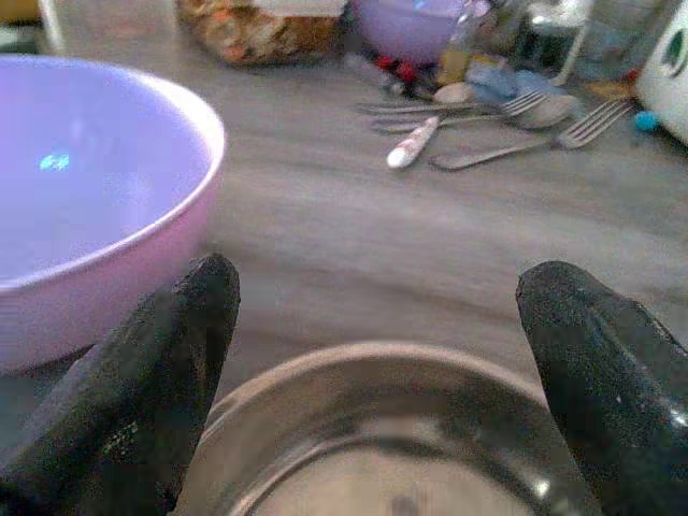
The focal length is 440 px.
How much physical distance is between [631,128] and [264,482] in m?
0.386

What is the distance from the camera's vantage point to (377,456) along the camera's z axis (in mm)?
127

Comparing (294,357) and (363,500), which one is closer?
(363,500)

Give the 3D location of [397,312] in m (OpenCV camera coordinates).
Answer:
(0.021, 0.023, 0.169)

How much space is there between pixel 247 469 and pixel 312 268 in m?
0.084

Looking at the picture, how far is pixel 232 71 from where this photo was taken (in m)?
0.326

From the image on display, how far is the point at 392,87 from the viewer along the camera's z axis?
0.346 meters

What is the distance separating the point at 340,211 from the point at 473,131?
5.81 inches

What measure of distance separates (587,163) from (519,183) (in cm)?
7.3

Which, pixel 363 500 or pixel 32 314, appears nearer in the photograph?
pixel 32 314

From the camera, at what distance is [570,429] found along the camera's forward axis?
7.8 cm

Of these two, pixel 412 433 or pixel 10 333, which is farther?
pixel 412 433

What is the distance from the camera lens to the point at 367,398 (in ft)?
0.433

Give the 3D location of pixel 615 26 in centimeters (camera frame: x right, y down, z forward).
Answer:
(29.4, -24.7, 46.8)

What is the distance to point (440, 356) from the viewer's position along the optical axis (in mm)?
135

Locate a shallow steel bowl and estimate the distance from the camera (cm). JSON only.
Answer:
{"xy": [399, 458], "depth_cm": 12.7}

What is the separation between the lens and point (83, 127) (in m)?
0.173

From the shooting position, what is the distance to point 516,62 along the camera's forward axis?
0.413 meters
